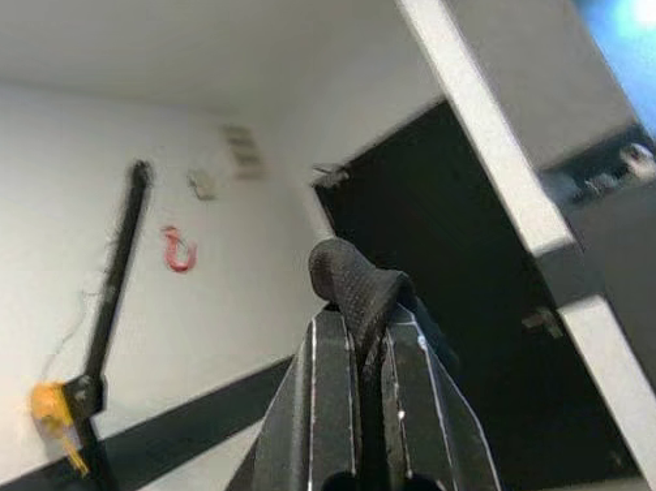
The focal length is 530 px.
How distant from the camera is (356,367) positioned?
83 millimetres

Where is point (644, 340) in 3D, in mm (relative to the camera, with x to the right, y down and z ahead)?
(604, 183, 1026)

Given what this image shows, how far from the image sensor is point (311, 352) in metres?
0.084

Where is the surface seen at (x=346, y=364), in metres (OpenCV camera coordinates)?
(0.002, 0.018, 0.081)

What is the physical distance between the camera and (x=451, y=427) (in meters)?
0.072

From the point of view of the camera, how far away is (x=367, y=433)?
0.077 m

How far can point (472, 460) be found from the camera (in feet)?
0.225

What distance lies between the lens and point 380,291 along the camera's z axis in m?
0.095

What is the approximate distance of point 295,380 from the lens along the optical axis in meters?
0.080

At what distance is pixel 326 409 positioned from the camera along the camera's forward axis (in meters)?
0.073

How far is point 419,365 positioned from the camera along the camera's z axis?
81mm
